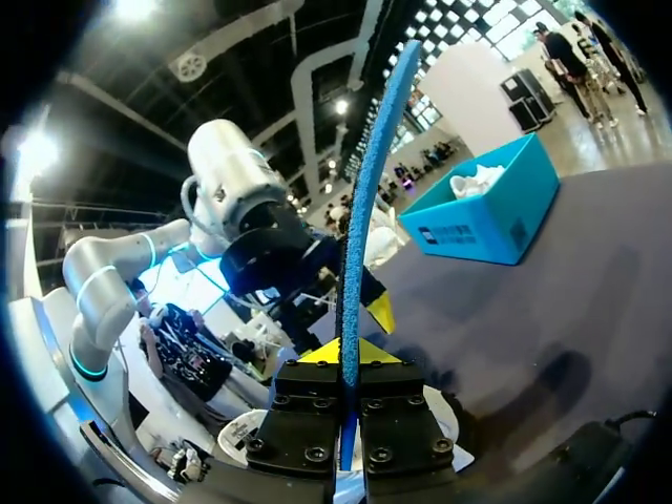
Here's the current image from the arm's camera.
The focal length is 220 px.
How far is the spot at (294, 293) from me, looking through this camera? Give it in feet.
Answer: 0.8 feet.
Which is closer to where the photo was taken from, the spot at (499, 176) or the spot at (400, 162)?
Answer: The spot at (499, 176).
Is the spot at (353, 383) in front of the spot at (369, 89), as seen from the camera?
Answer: Yep.
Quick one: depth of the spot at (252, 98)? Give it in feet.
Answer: 12.8 feet.
